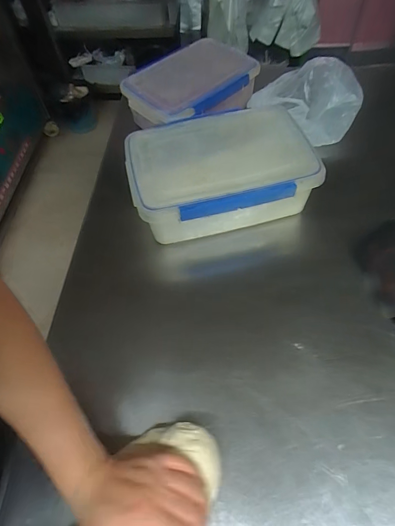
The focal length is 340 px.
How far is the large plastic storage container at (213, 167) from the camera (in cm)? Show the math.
Edge pixels: (131, 196), (319, 156)
Actual size ~ 34.3 cm
Apparent size = sqrt((319 - 131)**2 + (196 - 156)**2) = 192 px
Depth = focal length * actual size / apparent size = 340 * 34.3 / 192 = 60.7 cm
